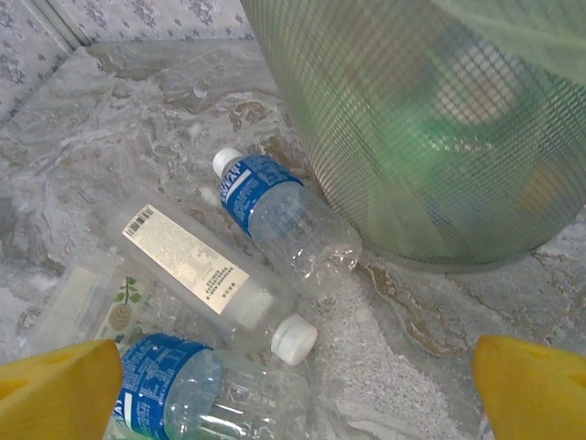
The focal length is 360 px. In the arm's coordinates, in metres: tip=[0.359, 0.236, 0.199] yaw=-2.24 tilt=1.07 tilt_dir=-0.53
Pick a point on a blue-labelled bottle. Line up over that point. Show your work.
Blue-labelled bottle: pixel (306, 240)
Going straight down, the gripper lands at: (368, 423)
Gap right in the image: about -0.023 m
Gap up in the image: about 0.110 m
Image right, in the arm's axes = (cos(yaw), sin(yaw)) = (cos(-2.24), sin(-2.24)) = (-0.620, -0.784)
Image up, in the arm's axes = (-sin(yaw), cos(yaw)) = (0.784, -0.620)
Move = gap right * image right + gap up * image up = -0.023 * (-0.620, -0.784) + 0.110 * (0.784, -0.620) = (0.100, -0.050) m
Goal = tip + move = (0.359, 0.236) + (0.100, -0.050) = (0.459, 0.186) m
Distance to move = sqrt(0.100^2 + (-0.050)^2) = 0.112 m
Lined up to begin with (within 0.02 m)? 0.112 >= 0.02, so no
